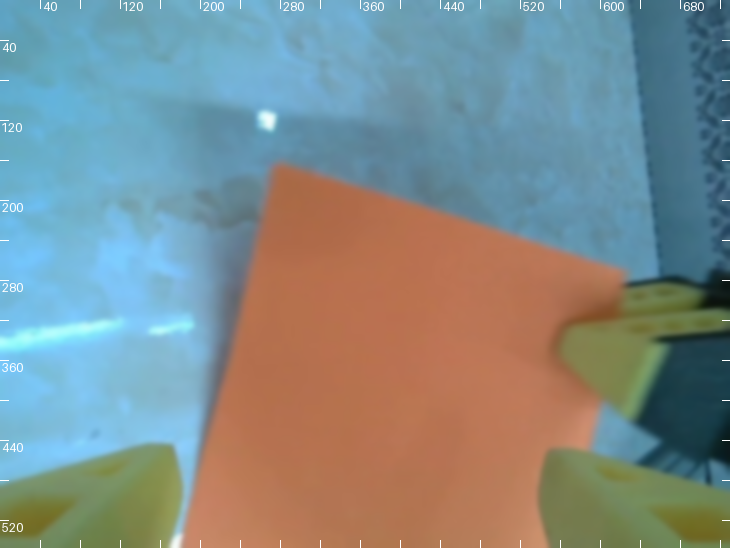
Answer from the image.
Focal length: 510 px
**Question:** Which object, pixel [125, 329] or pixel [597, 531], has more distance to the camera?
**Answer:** Pixel [125, 329]

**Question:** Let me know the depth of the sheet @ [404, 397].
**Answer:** 20.8 cm

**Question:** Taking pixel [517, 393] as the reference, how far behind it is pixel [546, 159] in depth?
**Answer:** 27.8 cm

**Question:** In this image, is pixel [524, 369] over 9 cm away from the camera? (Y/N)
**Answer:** Y

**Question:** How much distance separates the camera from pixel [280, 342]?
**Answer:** 20.4 cm

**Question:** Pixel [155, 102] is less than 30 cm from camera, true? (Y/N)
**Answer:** Y

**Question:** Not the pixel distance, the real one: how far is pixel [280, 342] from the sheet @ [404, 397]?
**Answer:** 5.5 cm

